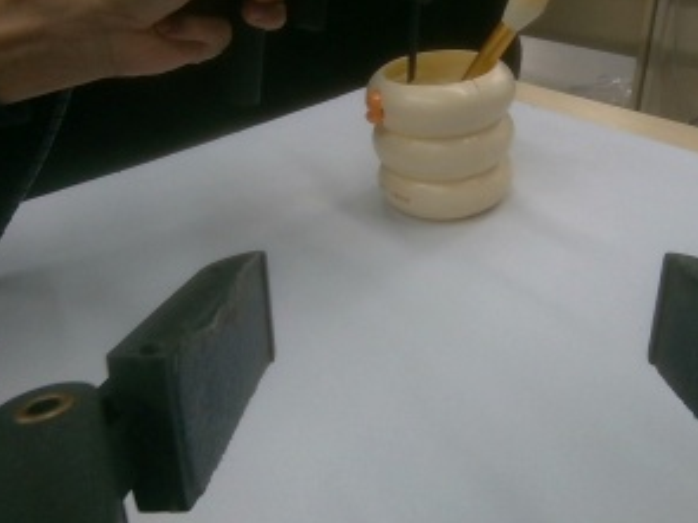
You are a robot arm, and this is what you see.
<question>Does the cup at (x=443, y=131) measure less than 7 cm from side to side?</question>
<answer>no</answer>
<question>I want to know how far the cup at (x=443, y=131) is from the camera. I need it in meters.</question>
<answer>0.327 m</answer>
